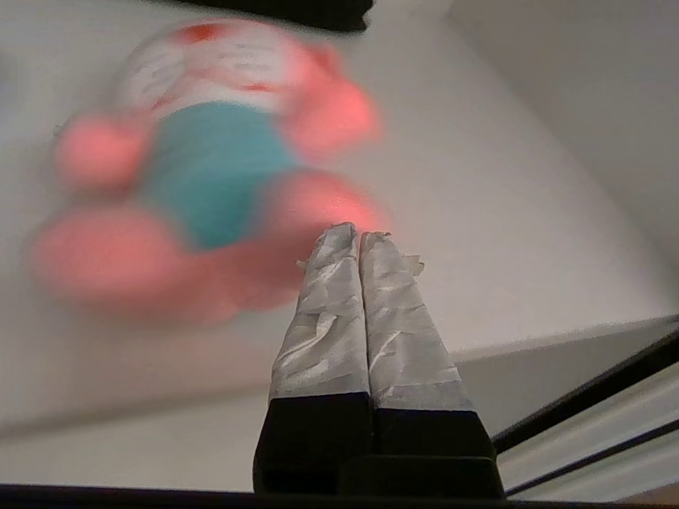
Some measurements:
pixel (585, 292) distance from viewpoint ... 14.5 inches
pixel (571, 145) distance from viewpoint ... 21.9 inches
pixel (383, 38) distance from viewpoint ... 23.8 inches
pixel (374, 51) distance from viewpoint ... 22.1 inches
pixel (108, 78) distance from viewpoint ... 12.6 inches
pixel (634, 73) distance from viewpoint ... 19.3 inches
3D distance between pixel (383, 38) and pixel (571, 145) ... 10.6 inches
